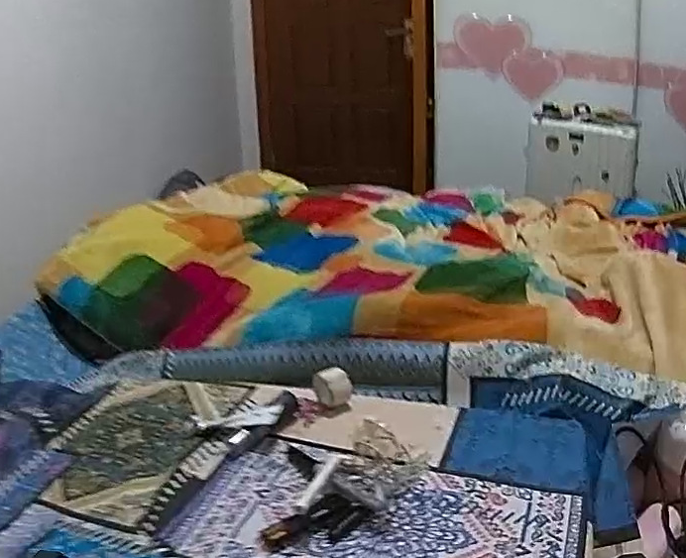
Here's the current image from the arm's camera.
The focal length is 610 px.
Would you say the spot at (447, 531) or the spot at (542, 43) is farther from the camera? -> My answer is the spot at (542, 43).
Please report the distance between the lens and the spot at (484, 324). No need to be exact. -> About 70 centimeters.
Please estimate how far the spot at (652, 411) lies from the spot at (447, 531). No need to be exact. -> Roughly 27 centimeters in a straight line.
The spot at (652, 284) and the spot at (484, 324): distance? No need to be exact. -> Straight line: 28 centimeters.
